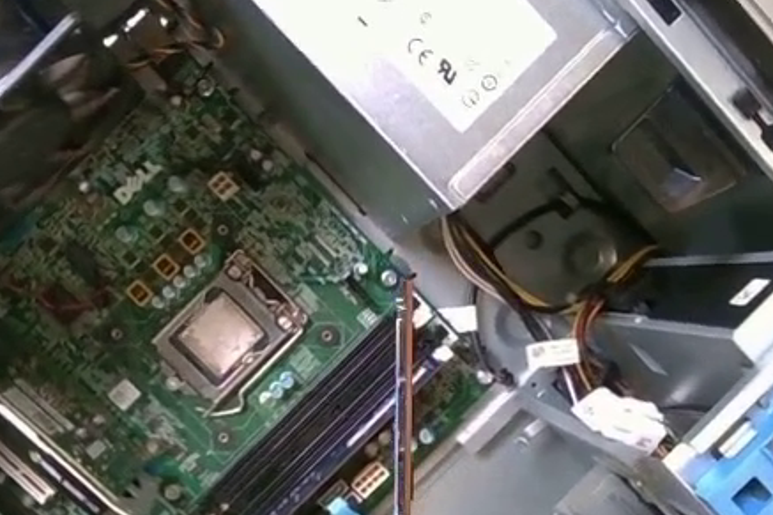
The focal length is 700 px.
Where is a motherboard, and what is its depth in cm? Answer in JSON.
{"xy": [153, 379], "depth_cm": 35.8}
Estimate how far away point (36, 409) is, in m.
0.295
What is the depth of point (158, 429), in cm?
36.0
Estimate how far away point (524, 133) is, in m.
0.217
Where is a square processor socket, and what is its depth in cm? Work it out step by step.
Location: (237, 324)
Opposite edges: (182, 379), (276, 285)
Size in the image = sqrt((276 - 182)**2 + (379 - 285)**2) = 133 px
Physical size ~ 6.7 cm
Depth = focal length * physical size / size in the image = 700 * 6.7 / 133 = 35.3 cm
